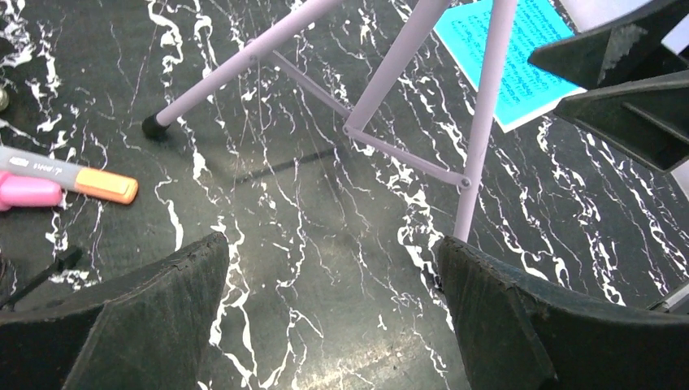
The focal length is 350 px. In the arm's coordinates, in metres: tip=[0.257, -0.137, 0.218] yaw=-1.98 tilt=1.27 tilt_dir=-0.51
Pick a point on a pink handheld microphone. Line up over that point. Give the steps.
Pink handheld microphone: at (24, 191)
Spot straight below the gripper: (267, 292)
Offset right in the image ≈ -0.203 m
Offset up in the image ≈ 0.068 m
Image right, in the arm's axes = (cos(yaw), sin(yaw)) = (cos(-1.98), sin(-1.98)) = (-0.398, -0.917)
Image up, in the arm's axes = (-sin(yaw), cos(yaw)) = (0.917, -0.398)
Move = offset right * image right + offset up * image up = -0.203 * (-0.398, -0.917) + 0.068 * (0.917, -0.398) = (0.143, 0.159) m
New position = tip + move = (0.257, -0.137) + (0.143, 0.159) = (0.400, 0.022) m
Distance to move = sqrt(0.143^2 + 0.159^2) = 0.214 m
Lined up before the move (within 0.02 m)? 0.214 >= 0.02, so no
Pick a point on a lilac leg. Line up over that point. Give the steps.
Lilac leg: at (474, 172)
Spot straight below the gripper: (267, 292)
Offset right in the image ≈ 0.133 m
Offset up in the image ≈ 0.078 m
Image right, in the arm's axes = (cos(yaw), sin(yaw)) = (cos(-1.98), sin(-1.98)) = (-0.398, -0.917)
Image up, in the arm's axes = (-sin(yaw), cos(yaw)) = (0.917, -0.398)
Move = offset right * image right + offset up * image up = 0.133 * (-0.398, -0.917) + 0.078 * (0.917, -0.398) = (0.019, -0.153) m
New position = tip + move = (0.257, -0.137) + (0.019, -0.153) = (0.276, -0.290) m
Distance to move = sqrt(0.019^2 + (-0.153)^2) = 0.154 m
Lined up before the move (within 0.02 m)? 0.154 >= 0.02, so no
